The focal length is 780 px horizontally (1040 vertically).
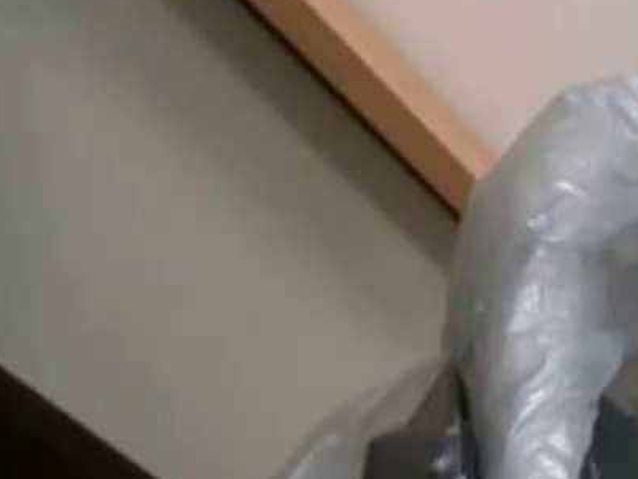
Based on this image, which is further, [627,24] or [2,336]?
[627,24]

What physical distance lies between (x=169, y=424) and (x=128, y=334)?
34mm

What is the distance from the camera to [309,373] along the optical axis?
0.343 m

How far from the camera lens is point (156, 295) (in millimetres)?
334

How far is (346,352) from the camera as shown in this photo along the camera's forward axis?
0.341 m

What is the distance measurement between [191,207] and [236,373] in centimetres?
5.6

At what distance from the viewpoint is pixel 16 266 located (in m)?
0.329

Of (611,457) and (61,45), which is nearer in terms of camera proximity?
(611,457)

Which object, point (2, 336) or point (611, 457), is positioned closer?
point (611, 457)

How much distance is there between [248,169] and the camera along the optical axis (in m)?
0.323

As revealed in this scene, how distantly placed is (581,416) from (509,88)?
32.3cm

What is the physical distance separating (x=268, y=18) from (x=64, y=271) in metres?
0.112

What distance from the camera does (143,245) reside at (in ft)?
1.080

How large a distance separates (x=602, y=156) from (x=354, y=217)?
181mm

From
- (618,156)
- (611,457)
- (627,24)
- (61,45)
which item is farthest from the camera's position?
(627,24)

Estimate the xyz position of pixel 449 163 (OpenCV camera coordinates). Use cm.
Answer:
(5.3, -2.3, 31.2)

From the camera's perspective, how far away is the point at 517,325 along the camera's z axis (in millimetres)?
137

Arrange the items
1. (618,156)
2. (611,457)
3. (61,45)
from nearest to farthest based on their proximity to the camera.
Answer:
(611,457)
(618,156)
(61,45)

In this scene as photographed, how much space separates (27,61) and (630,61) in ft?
0.998

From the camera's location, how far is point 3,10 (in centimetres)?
30.9

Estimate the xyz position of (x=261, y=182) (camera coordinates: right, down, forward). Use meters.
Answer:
(-0.022, -0.016, 0.325)

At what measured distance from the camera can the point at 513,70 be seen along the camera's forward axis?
43.1 cm

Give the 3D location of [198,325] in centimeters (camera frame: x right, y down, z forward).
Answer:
(-4.9, 2.8, 33.7)
